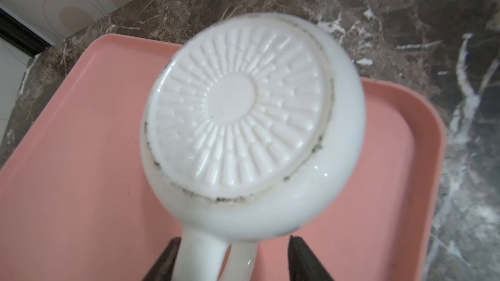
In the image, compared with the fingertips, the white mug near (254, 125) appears higher.
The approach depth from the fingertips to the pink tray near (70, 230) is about 2.7 inches.
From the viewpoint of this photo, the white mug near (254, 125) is 2.8 inches away.
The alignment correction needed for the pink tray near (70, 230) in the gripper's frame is 6.0 inches left and 2.7 inches down.
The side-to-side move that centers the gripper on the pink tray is 6.0 inches left.
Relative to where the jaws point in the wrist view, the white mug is 2.3 inches up.
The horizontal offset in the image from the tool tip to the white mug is 0.3 inches right.
